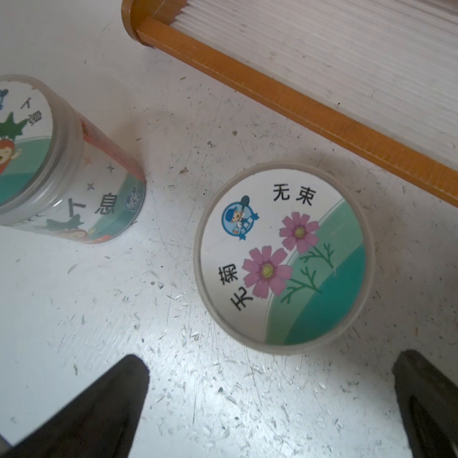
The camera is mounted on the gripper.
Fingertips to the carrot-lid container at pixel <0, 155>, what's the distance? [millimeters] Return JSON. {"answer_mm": 177}
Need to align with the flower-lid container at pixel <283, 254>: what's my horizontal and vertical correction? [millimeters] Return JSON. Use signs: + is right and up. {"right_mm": 8, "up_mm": 24}
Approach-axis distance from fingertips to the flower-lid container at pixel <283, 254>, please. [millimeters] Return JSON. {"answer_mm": 37}
